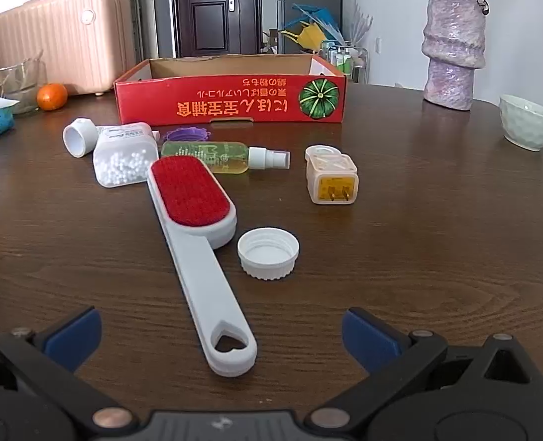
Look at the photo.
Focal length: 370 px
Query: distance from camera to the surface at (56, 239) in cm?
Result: About 27.3 cm.
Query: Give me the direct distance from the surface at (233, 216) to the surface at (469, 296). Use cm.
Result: I'd say 18.2 cm.
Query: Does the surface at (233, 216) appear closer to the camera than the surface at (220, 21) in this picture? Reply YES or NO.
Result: YES
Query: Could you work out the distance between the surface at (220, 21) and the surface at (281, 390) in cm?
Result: My estimate is 503.1 cm.
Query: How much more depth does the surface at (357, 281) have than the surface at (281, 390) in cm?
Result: I'd say 7.2 cm.
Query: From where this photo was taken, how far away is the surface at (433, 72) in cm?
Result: It's roughly 66.6 cm from the lens.
